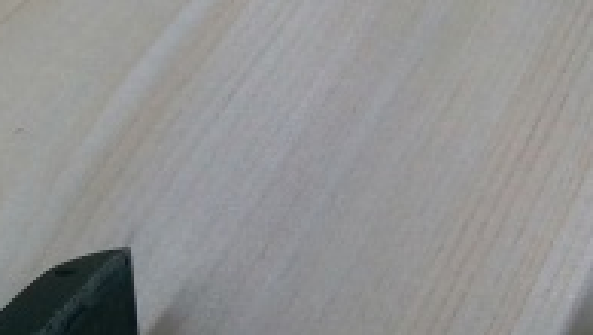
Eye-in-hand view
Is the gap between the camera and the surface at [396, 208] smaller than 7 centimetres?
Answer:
No.
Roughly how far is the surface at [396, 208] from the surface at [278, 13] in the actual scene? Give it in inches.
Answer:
Approximately 1.9 inches.
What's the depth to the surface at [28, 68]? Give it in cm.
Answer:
Approximately 13.2 centimetres.
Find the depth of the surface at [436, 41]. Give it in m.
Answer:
Approximately 0.131 metres.
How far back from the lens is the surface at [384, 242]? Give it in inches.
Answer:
Approximately 4.4 inches.
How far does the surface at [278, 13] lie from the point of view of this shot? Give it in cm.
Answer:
Approximately 13.6 centimetres.
